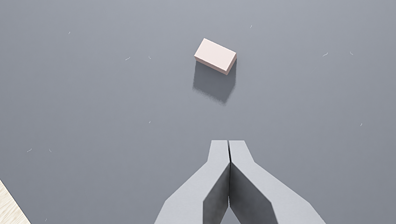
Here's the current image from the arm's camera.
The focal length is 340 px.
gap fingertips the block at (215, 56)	24.2cm
